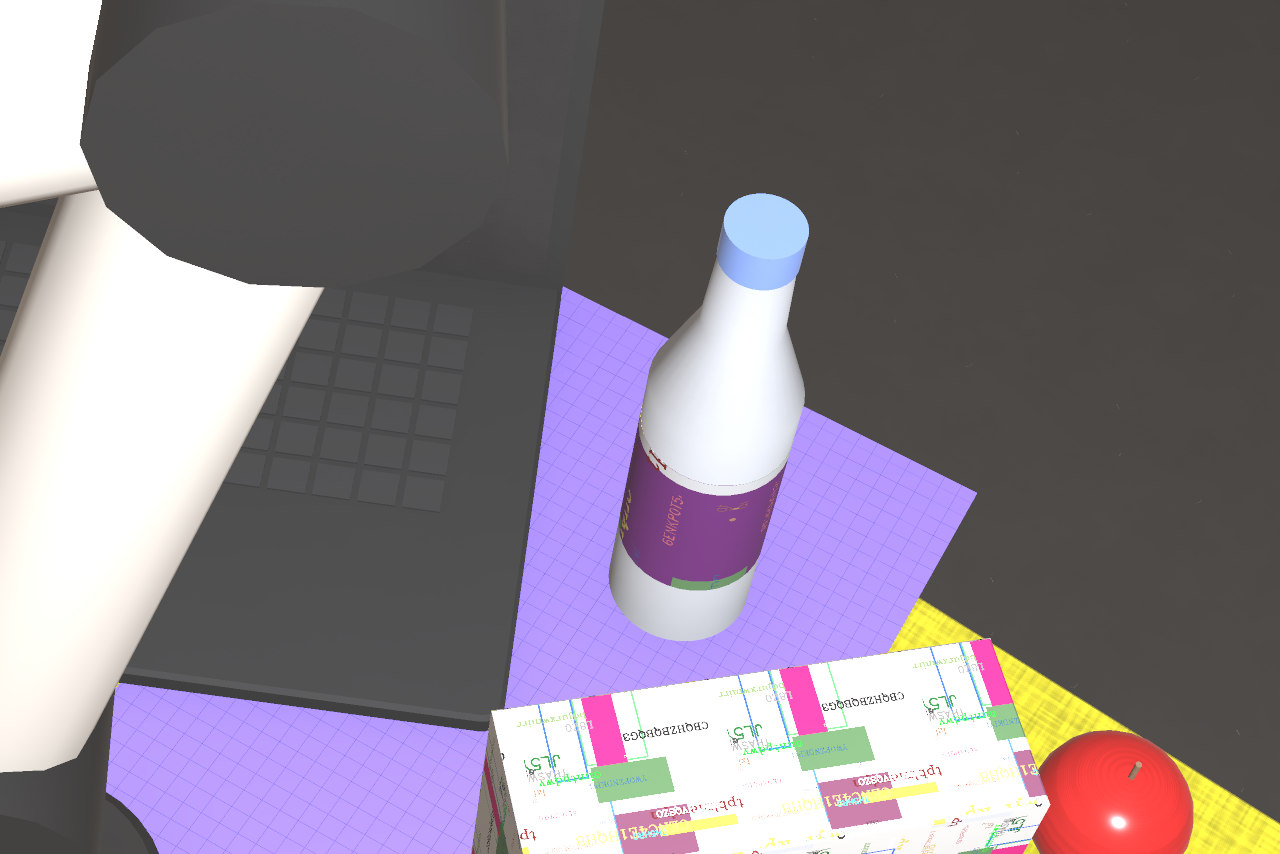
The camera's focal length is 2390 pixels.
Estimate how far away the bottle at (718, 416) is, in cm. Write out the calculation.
True size ~ 5.8 cm
Edge pixels: (644, 395), (793, 438)
Size in the image = sqrt((793 - 644)**2 + (438 - 395)**2) = 155 px
Distance = focal length * true size / size in the image = 2390 * 5.8 / 155 = 89.4 cm
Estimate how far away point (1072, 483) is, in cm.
187.3
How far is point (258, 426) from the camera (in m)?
1.021
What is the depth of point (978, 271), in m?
1.990
